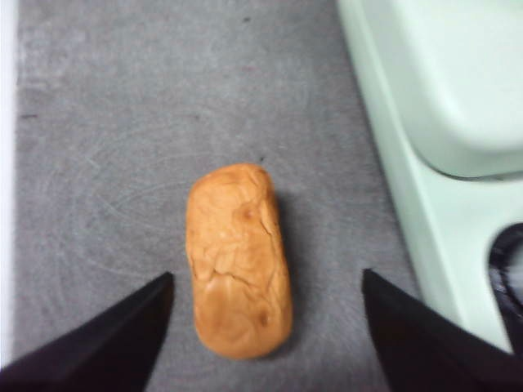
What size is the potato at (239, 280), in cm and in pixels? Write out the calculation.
Physical size ≈ 8.9 cm
Endpoints: (226, 166), (248, 358)
Apparent size = √((248 − 226)² + (358 − 166)²) = 193 px
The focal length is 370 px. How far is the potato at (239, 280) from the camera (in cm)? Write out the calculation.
Distance from the camera = focal length × physical size ÷ apparent size = 370 × 8.9 ÷ 193 = 17.1 cm
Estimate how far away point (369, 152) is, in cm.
24.0
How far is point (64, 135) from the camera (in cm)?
22.6
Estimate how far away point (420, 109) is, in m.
0.166
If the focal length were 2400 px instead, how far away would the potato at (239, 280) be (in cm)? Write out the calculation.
Distance from the camera = focal length × physical size ÷ apparent size = 2400 × 8.9 ÷ 193 = 110.7 cm
